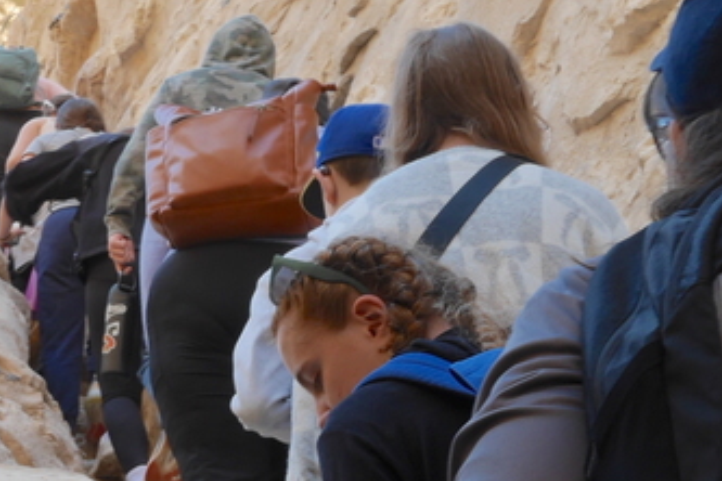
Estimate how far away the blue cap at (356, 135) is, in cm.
472.0
